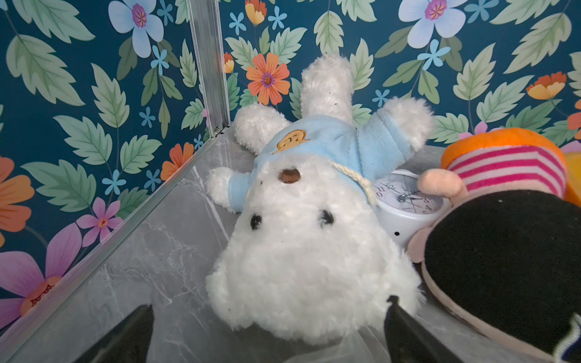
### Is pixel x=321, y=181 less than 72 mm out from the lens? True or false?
false

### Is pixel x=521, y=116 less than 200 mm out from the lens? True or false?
false

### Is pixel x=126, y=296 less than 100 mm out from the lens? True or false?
false

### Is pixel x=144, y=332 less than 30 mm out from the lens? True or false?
false

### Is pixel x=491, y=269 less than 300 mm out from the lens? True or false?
true

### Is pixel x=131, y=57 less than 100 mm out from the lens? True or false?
false

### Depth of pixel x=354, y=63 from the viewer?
about 400 mm

